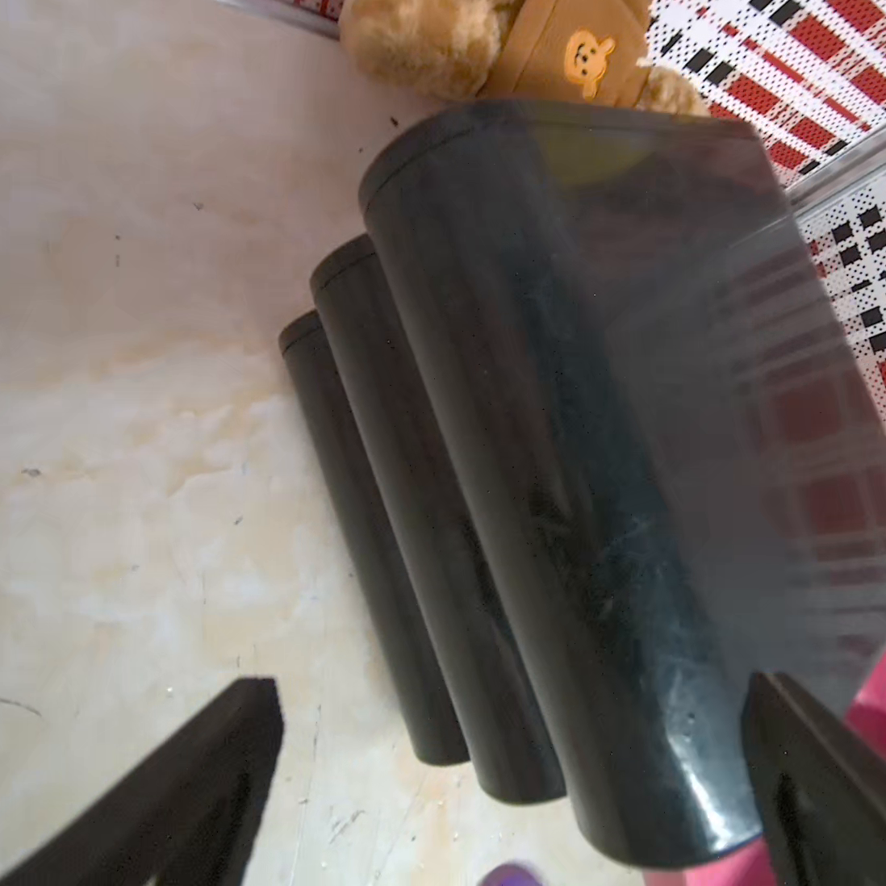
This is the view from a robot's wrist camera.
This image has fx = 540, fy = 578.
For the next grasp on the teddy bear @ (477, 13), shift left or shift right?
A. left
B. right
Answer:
A.
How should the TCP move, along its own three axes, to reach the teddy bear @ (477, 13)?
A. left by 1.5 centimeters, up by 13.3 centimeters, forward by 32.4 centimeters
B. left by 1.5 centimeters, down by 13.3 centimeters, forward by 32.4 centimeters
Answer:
A.
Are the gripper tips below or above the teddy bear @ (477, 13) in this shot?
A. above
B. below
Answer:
B.
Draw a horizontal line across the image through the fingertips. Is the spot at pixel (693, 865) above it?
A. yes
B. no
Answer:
B.
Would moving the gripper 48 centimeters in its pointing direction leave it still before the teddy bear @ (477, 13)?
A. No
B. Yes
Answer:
A.
